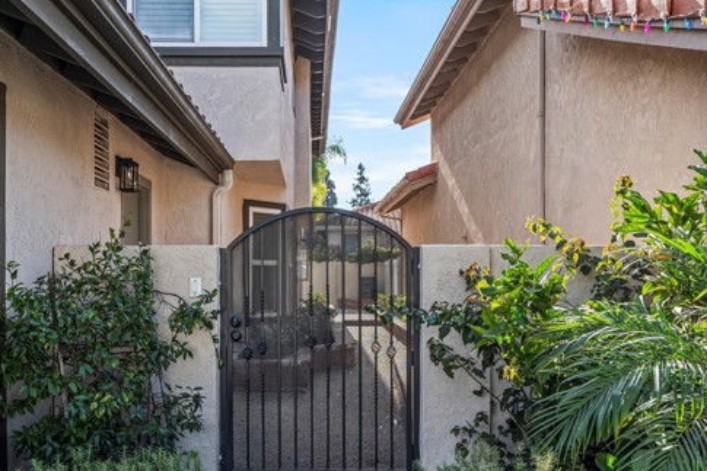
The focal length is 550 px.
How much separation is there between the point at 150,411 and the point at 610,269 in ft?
13.4

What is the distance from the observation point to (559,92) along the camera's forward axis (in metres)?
6.86

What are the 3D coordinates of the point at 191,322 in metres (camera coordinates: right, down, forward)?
(-1.41, 0.76, 4.70)

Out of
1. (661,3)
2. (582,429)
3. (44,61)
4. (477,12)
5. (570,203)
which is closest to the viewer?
(582,429)

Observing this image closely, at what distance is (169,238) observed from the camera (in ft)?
27.5

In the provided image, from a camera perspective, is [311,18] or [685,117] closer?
[685,117]

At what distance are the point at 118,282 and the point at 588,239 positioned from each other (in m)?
4.82

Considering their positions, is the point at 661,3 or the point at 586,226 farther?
the point at 586,226

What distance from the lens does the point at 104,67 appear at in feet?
13.4

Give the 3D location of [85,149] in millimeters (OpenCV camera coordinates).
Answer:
(-2777, -887, 5624)

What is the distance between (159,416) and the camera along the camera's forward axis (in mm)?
4502

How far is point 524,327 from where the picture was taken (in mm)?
4019

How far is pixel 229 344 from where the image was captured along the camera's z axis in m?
5.04

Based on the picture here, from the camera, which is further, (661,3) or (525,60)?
(525,60)

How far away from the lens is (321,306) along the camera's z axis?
18.5ft

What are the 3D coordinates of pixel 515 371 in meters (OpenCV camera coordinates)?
(1.22, 1.03, 4.19)

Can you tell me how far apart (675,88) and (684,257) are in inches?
85.4

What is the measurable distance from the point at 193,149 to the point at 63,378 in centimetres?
350

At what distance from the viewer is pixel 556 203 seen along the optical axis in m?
6.98

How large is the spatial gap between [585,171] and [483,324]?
9.05ft

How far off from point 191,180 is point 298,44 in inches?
209

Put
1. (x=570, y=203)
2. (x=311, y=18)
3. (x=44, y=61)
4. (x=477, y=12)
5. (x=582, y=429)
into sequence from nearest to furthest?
(x=582, y=429), (x=44, y=61), (x=570, y=203), (x=477, y=12), (x=311, y=18)

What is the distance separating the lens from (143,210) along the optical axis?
7668mm
